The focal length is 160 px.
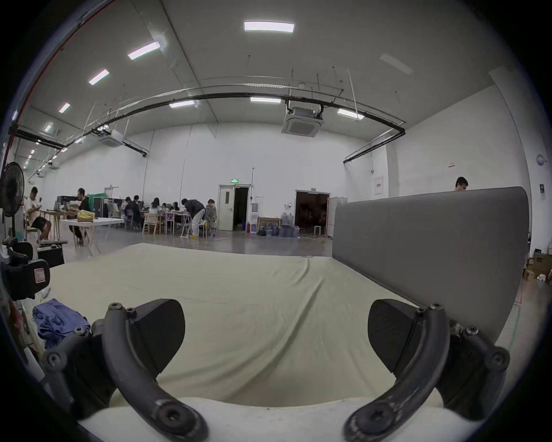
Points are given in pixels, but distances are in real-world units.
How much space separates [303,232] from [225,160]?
201.46 inches

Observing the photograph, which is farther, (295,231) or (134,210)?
(295,231)

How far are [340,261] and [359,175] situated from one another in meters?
7.87

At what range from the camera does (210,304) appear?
0.56 meters

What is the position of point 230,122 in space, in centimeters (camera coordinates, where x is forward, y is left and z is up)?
(696.9, 225.6, 487.5)

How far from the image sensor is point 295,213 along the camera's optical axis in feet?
24.42

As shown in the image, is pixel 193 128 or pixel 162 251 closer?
pixel 162 251

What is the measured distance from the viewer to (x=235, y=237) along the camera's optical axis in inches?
224.44

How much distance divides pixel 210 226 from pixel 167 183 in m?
4.06

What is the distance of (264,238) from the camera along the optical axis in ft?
20.23

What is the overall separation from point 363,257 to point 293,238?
5427 millimetres

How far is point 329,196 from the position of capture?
24.846 feet

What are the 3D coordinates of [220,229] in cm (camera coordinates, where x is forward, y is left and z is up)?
(729.3, 257.7, -38.6)

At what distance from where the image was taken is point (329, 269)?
1.11m

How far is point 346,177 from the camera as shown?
7598 mm

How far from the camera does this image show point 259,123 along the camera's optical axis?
708.9 cm

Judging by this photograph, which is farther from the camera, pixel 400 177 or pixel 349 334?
pixel 400 177
